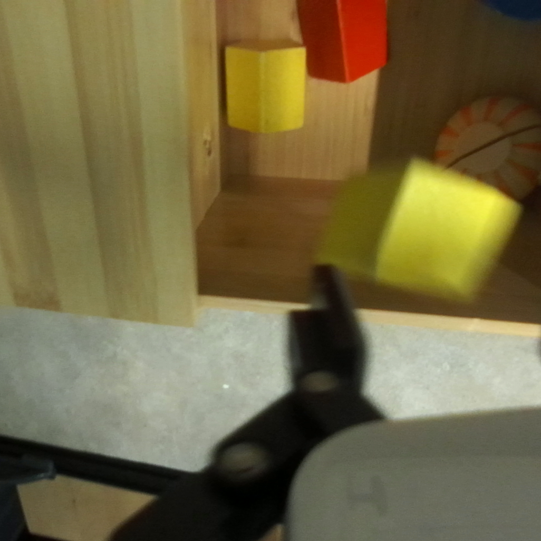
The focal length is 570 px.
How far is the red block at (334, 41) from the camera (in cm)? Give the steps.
Real size ≈ 4.3 cm
Edge pixels: (303, 41), (387, 41)
Size in the image = 387 − 303 = 84 px
Distance = focal length × real size ÷ size in the image = 570 × 4.3 ÷ 84 = 29.2 cm
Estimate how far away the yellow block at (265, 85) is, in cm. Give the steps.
Real size ≈ 4.5 cm
Edge pixels: (265, 41), (265, 132)
Size in the image = 132 − 41 = 91 px
Distance = focal length × real size ÷ size in the image = 570 × 4.5 ÷ 91 = 28.2 cm
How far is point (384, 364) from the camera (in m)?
0.116
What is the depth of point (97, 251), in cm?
22.5
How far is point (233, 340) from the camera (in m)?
0.437
